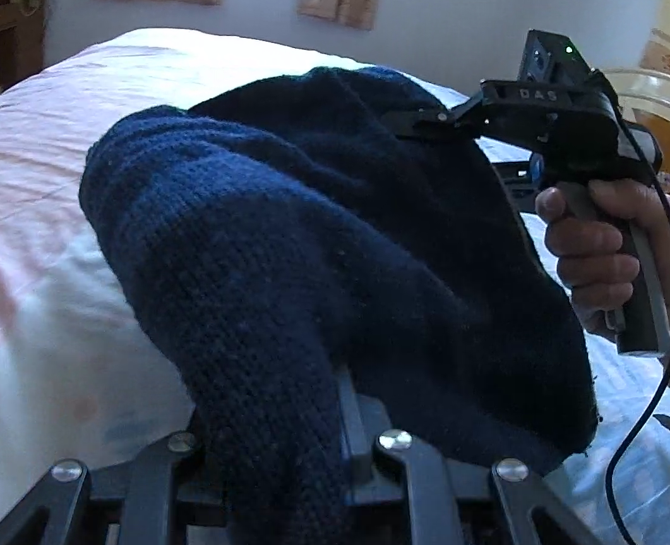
Input: Estimate the camera's range to the spot at pixel (268, 473). Use millimeters.
Output: The spot at pixel (268, 473) sits about 72 millimeters away.
Input: How long would a straight line from the spot at pixel (270, 364) to the spot at pixel (485, 54) be in millimeters?
Output: Somewhere around 2573 millimeters.
Input: The spot at pixel (270, 364) closer than 43 millimeters to the lens?
Output: no
Input: Judging from the image, how far is the spot at pixel (141, 508) from the spot at pixel (389, 323) in millimeters?
Output: Roughly 94 millimeters.
Input: please estimate depth for the spot at pixel (485, 54)
Use millimeters.
Output: The spot at pixel (485, 54) sits about 2025 millimeters away.
Input: What is the distance between the camera and the spot at pixel (580, 494) in millimeters?
Output: I'd say 192 millimeters.
Input: depth from camera for the spot at pixel (389, 323)
Use millimeters.
Output: Somewhere near 128 millimeters.
